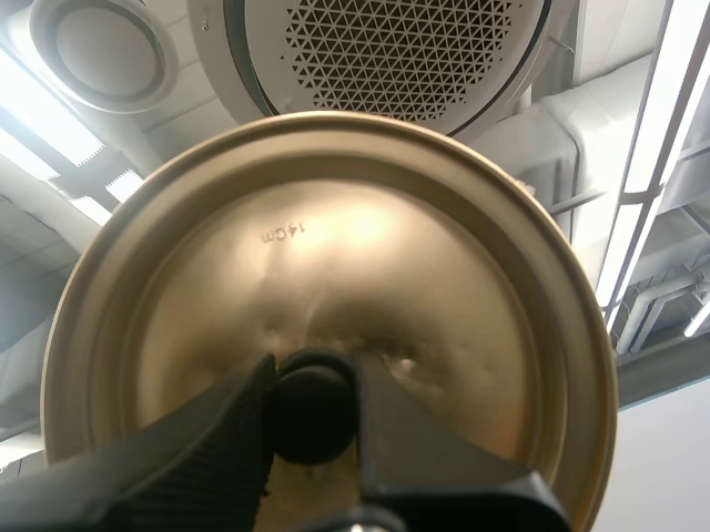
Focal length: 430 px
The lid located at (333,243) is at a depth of 0.145 m.
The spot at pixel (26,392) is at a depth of 2.492 m.
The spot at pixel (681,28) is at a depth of 1.322 m.
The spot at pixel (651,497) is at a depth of 0.363 m.
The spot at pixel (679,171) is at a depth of 2.183 m.
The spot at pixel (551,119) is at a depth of 1.987 m.
